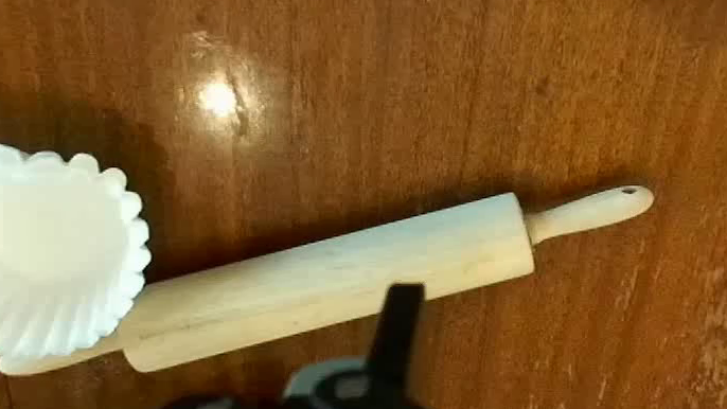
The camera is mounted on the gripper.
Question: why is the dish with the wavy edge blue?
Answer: it's not blue, it's white

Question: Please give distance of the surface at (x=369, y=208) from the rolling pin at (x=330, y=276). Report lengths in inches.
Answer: 2.3 inches

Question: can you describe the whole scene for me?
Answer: a pale wooden rolling pin lies at a slant on a shiny brown wood surface, with a white scalloped dish over its left end. a blurry dark gripper part pokes in from the bottom, and a bright light reflects off the wood near the top.

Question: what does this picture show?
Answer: a wooden rolling pin and a white ruffled-edge dish on a brown wood surface, with part of a dark gripper at the bottom.

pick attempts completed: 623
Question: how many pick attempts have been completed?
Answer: 623 pick attempts

